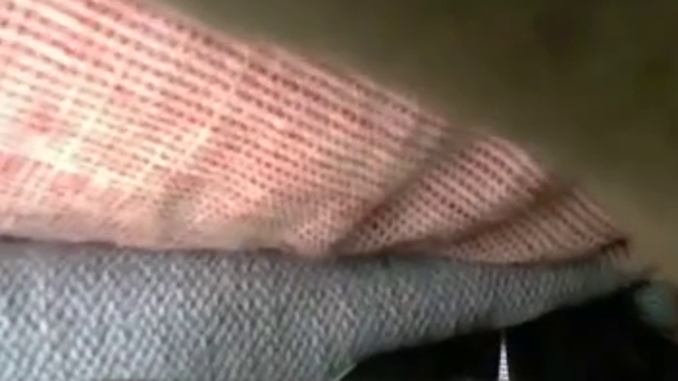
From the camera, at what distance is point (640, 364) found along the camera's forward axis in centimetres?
5.9

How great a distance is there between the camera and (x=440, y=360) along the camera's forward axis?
0.207ft

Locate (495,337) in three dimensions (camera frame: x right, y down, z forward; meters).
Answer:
(0.018, 0.017, 0.072)

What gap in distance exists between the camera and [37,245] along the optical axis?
7.0 cm

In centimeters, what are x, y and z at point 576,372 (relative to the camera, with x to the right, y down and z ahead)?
(2.4, 1.8, 6.1)

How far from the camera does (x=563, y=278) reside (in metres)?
0.07

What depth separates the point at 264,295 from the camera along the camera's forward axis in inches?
2.63

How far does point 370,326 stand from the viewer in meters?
0.07

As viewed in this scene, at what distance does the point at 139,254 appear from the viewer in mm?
69

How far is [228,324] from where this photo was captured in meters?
0.07

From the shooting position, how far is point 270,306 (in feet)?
0.22

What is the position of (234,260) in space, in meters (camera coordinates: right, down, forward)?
(-0.011, 0.007, 0.068)
